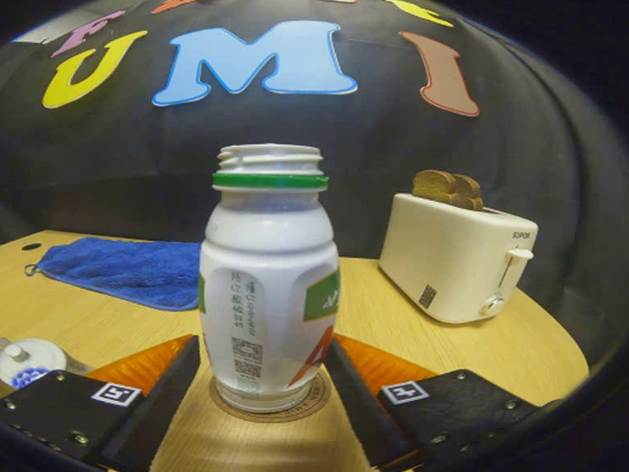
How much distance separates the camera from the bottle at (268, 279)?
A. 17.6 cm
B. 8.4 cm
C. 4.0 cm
B. 8.4 cm
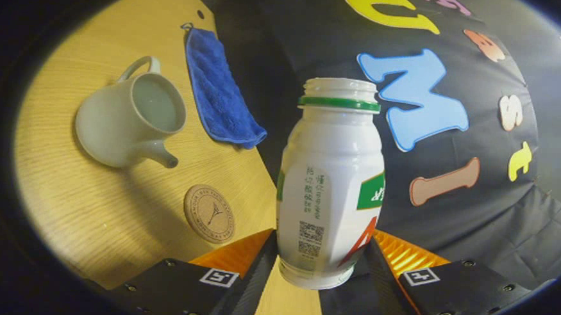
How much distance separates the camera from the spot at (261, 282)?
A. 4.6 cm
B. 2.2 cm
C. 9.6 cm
C. 9.6 cm
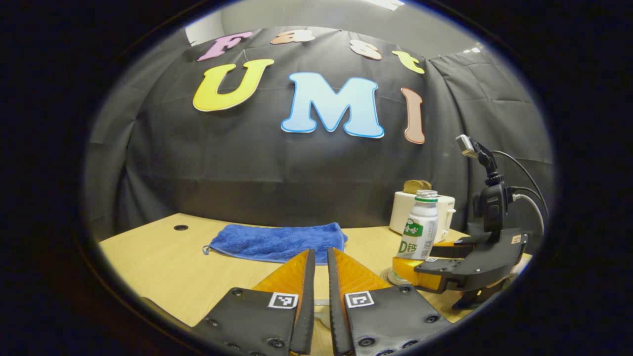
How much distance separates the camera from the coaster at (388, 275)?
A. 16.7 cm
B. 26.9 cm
B. 26.9 cm
